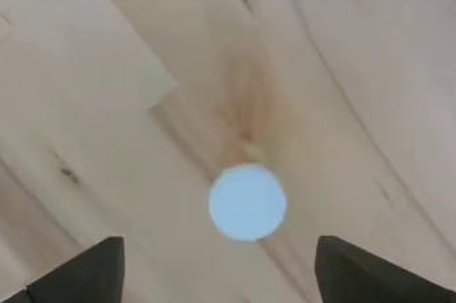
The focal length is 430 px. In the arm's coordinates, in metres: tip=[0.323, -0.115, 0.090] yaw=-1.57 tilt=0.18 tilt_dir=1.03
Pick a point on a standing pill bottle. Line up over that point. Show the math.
Standing pill bottle: at (248, 203)
Where the gripper would land: (228, 206)
Offset right in the picture: about 0.006 m
Offset up in the picture: about 0.001 m
Picture right, in the arm's axes = (cos(yaw), sin(yaw)) = (cos(-1.57), sin(-1.57)) = (0.001, -1.000)
Picture up, in the arm's axes = (-sin(yaw), cos(yaw)) = (1.000, 0.001)
Move = offset right * picture right + offset up * picture up = 0.006 * (0.001, -1.000) + 0.001 * (1.000, 0.001) = (0.001, -0.006) m
Goal = tip + move = (0.323, -0.115) + (0.001, -0.006) = (0.324, -0.121) m
Distance to move = sqrt(0.001^2 + (-0.006)^2) = 0.006 m
Lined up to begin with (within 0.02 m)? 0.006 < 0.02, so yes
